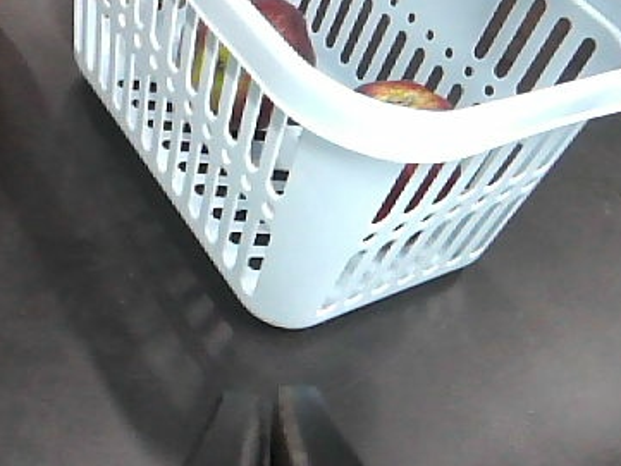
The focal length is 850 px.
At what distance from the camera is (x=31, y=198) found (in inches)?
16.03

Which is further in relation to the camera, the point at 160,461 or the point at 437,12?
the point at 437,12

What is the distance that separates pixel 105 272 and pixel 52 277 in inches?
0.95

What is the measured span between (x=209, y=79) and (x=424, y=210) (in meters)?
0.102

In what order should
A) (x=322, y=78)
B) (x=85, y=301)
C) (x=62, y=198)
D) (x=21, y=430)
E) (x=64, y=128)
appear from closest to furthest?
(x=322, y=78) → (x=21, y=430) → (x=85, y=301) → (x=62, y=198) → (x=64, y=128)

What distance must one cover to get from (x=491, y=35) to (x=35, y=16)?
0.282 meters

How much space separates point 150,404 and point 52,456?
0.045 meters

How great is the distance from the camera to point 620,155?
1.903 feet

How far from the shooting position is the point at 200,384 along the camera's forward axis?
0.362 meters

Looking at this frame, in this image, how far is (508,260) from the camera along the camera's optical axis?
476 millimetres

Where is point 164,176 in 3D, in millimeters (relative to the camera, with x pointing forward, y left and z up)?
(408, 71, 27)

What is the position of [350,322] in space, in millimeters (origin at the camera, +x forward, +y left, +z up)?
(412, -19, -44)

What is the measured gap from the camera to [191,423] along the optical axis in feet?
1.142

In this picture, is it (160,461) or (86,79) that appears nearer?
(160,461)

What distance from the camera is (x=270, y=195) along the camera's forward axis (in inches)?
13.26

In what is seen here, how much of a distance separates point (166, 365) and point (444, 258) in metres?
0.145

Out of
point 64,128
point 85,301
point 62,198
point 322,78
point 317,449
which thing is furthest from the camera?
point 64,128

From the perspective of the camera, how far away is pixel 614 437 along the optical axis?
41.0 centimetres

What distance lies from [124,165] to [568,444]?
255mm

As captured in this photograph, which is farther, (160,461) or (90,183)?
(90,183)

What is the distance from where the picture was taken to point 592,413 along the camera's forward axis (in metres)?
0.416

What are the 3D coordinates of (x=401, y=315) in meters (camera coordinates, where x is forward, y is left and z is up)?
(0.424, -0.045, -0.041)

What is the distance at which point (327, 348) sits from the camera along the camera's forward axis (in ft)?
1.301
